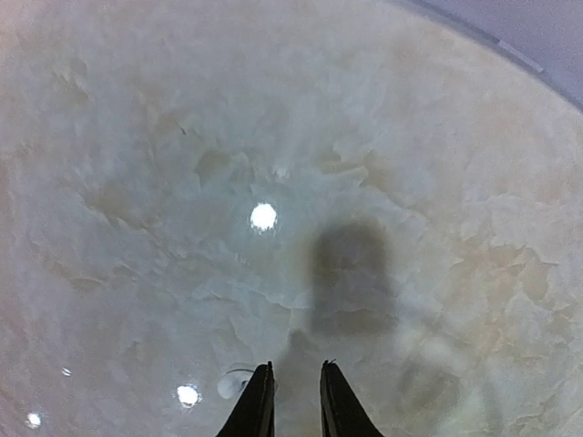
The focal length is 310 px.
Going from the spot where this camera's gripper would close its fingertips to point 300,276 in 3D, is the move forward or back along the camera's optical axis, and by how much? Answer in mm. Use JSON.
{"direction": "forward", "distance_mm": 57}

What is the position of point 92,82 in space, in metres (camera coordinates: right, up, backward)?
(-0.133, 0.090, -0.164)

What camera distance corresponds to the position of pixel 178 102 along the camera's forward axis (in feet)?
0.52

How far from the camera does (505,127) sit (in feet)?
0.50

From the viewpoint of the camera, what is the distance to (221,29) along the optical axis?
163 mm

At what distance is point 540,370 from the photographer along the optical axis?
140 mm

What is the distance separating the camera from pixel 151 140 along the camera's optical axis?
15.8 centimetres

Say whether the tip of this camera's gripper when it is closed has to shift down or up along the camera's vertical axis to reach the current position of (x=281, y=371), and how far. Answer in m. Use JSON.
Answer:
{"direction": "down", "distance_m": 0.027}

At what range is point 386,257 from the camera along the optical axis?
149 mm

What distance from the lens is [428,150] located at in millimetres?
153

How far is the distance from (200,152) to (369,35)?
12.0 cm

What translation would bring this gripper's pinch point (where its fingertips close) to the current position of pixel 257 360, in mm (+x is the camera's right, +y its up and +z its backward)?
(-19, -20, -54)

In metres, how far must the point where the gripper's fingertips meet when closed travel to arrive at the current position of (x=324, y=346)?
0.06

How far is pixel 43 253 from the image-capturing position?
15.5 cm

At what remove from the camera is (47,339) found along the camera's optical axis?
0.493ft

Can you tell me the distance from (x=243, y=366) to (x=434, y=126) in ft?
0.54

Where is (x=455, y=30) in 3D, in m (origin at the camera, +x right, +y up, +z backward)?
(0.108, 0.124, -0.161)

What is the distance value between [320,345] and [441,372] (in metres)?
0.07

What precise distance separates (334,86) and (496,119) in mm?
101

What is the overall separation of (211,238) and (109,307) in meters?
0.07

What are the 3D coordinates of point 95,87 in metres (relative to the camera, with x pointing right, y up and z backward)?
(-0.130, 0.085, -0.163)

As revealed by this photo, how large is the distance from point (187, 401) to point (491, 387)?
17.8 centimetres
